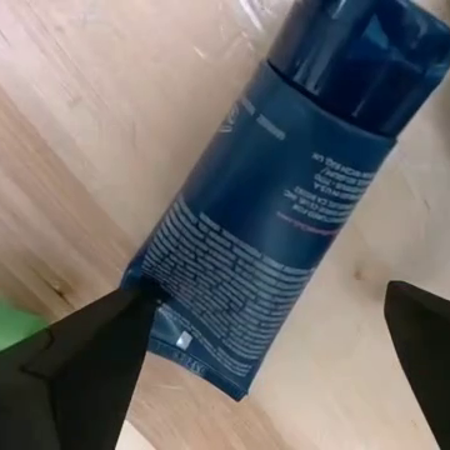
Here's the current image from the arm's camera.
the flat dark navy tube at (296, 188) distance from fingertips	4.1 centimeters
